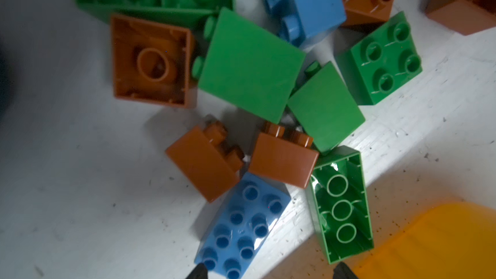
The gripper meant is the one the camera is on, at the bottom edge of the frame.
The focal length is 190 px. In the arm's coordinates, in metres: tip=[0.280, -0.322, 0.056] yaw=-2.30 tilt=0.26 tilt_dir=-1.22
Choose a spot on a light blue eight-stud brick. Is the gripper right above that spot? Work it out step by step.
Light blue eight-stud brick: pixel (243, 229)
Spot straight below the gripper: (263, 238)
Error right in the picture ~ -0.012 m
Error up in the picture ~ 0.007 m
Picture right, in the arm's axes = (cos(yaw), sin(yaw)) = (cos(-2.30), sin(-2.30)) = (-0.666, -0.746)
Picture up, in the arm's axes = (-sin(yaw), cos(yaw)) = (0.746, -0.666)
Move = error right * picture right + error up * picture up = -0.012 * (-0.666, -0.746) + 0.007 * (0.746, -0.666) = (0.013, 0.004) m
Target = tip + move = (0.280, -0.322) + (0.013, 0.004) = (0.293, -0.318) m
Distance to move = sqrt(0.013**2 + 0.004**2) = 0.014 m
Lined up (within 0.02 m)? 0.014 < 0.02, so yes
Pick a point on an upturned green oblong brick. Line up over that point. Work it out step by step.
Upturned green oblong brick: pixel (339, 208)
Spot straight below the gripper: (263, 238)
Error right in the picture ~ 0.048 m
Error up in the picture ~ 0.015 m
Picture right, in the arm's axes = (cos(yaw), sin(yaw)) = (cos(-2.30), sin(-2.30)) = (-0.666, -0.746)
Picture up, in the arm's axes = (-sin(yaw), cos(yaw)) = (0.746, -0.666)
Move = error right * picture right + error up * picture up = 0.048 * (-0.666, -0.746) + 0.015 * (0.746, -0.666) = (-0.021, -0.046) m
Target = tip + move = (0.280, -0.322) + (-0.021, -0.046) = (0.259, -0.368) m
Distance to move = sqrt((-0.021)**2 + (-0.046)**2) = 0.051 m
Already lined up (within 0.02 m)? 0.051 >= 0.02, so no
